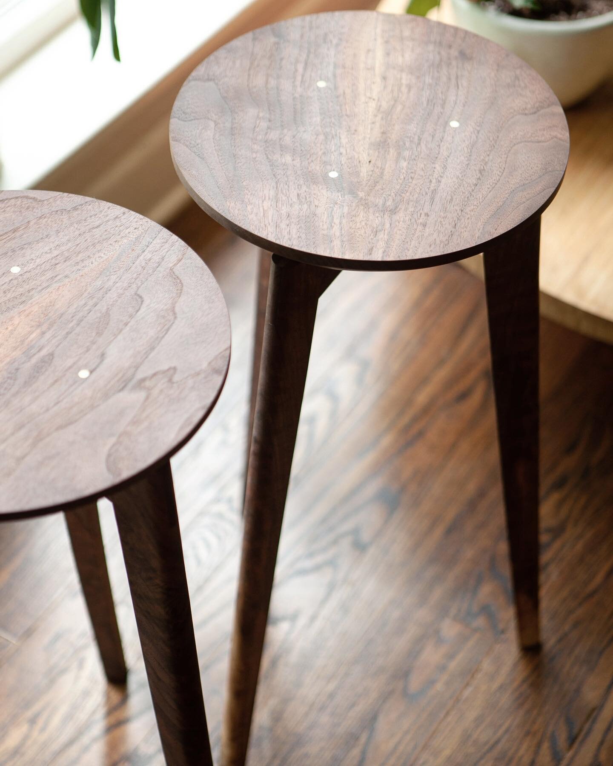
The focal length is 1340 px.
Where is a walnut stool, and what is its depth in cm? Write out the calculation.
Position in the image: (374, 204)
Edges: (240, 762), (379, 17)
Apparent size = sqrt((379 - 240)**2 + (762 - 17)**2) = 758 px
Actual size ~ 60.0 cm
Depth = focal length * actual size / apparent size = 1340 * 60.0 / 758 = 106.1 cm
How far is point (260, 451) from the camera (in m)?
1.088
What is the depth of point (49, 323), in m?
0.930
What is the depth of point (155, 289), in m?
0.945
